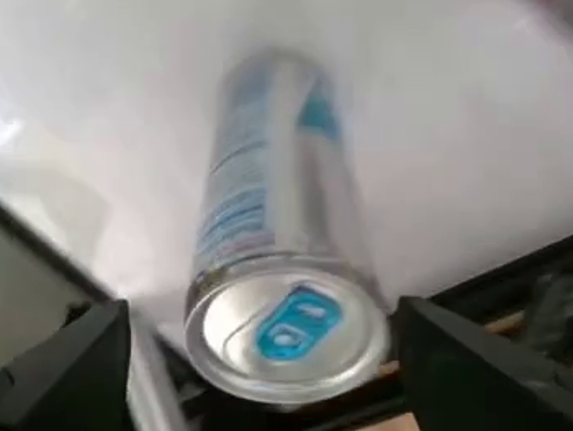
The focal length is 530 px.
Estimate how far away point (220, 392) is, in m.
0.368
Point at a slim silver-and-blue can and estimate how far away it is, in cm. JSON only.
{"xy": [270, 222], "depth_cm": 13.9}
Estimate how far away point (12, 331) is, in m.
1.557
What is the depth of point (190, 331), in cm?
13.9
